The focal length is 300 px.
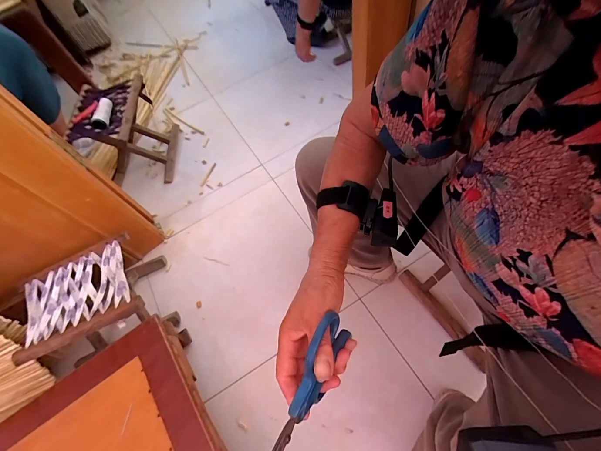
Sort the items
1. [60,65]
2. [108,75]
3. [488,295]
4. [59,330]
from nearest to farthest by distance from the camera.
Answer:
1. [488,295]
2. [59,330]
3. [60,65]
4. [108,75]

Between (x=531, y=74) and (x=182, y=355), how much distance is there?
2.365 ft

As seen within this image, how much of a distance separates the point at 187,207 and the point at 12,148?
1.569 ft

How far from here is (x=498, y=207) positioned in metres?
0.26

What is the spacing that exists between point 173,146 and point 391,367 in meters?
1.01

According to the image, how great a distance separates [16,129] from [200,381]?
0.62 m

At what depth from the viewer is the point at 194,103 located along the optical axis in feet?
4.06

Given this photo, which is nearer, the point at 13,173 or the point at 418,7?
the point at 13,173

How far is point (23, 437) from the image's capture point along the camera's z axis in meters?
0.55

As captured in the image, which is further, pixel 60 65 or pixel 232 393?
pixel 60 65

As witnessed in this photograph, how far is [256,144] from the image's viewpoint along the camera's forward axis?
1.06 meters

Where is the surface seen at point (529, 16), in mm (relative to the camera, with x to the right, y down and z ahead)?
(126, -115, 162)

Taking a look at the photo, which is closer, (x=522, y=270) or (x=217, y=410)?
(x=522, y=270)

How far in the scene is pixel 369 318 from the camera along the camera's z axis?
74.6 cm

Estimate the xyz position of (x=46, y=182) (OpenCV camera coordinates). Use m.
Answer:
(-0.523, -0.089, 0.608)

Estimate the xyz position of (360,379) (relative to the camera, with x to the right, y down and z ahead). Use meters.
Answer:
(0.142, 0.366, 0.700)

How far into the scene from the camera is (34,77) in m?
0.90

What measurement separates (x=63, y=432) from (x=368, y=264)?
2.249 feet

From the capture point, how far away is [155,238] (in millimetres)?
887

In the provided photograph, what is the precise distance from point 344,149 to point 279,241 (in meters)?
0.55

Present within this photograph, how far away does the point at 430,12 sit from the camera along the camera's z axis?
0.21m

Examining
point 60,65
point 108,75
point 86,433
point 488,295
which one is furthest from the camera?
point 108,75

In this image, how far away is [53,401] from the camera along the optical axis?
581 mm
